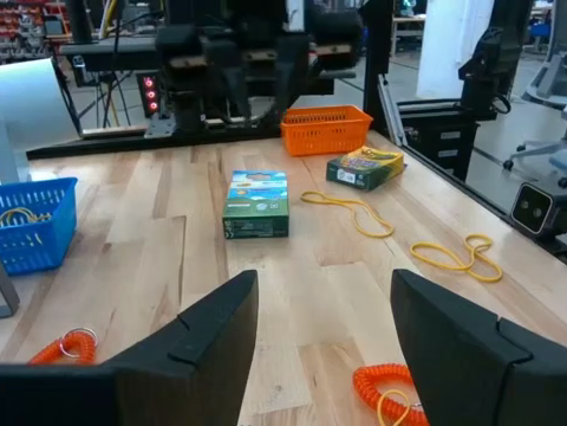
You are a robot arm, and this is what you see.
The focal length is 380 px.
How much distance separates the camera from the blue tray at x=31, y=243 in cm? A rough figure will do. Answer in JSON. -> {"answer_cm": 36}
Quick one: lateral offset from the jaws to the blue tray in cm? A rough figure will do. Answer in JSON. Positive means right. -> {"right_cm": -26}
